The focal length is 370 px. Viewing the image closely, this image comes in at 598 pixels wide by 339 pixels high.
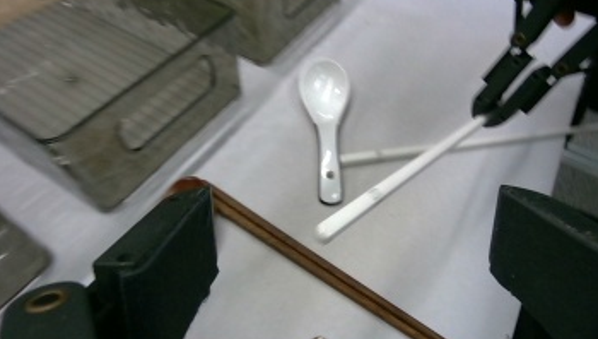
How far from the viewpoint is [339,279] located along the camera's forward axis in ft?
0.75

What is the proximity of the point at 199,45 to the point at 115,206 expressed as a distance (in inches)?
4.79

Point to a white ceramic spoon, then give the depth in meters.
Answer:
(327, 113), 0.304 meters

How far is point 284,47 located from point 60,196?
0.23 metres

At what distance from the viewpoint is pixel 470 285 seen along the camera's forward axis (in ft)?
0.76

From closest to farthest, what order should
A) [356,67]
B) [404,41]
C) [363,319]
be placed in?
[363,319] → [356,67] → [404,41]

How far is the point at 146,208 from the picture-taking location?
0.26m

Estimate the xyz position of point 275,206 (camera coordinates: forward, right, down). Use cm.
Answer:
(26.3, -1.6, 2.6)

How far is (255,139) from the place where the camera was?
29.9 centimetres

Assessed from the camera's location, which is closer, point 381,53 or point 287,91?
point 287,91

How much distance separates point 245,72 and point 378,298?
0.23 meters

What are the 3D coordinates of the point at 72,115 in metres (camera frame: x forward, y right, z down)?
(0.307, -0.180, -0.043)

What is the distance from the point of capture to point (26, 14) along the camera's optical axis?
1.261 feet

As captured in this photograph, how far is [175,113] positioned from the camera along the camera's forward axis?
0.872ft

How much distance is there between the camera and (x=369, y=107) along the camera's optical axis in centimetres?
32.4

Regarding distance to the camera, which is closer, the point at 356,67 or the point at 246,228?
the point at 246,228

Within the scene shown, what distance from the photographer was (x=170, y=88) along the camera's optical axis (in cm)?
24.7

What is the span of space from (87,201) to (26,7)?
0.26m
